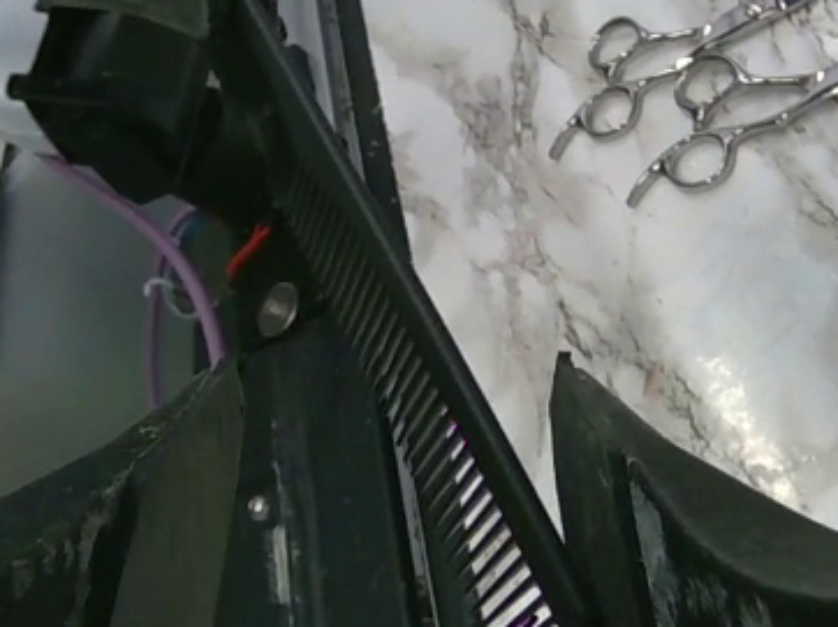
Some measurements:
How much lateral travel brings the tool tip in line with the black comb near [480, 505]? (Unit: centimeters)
Estimate: 1.3 cm right.
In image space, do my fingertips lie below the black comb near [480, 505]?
No.
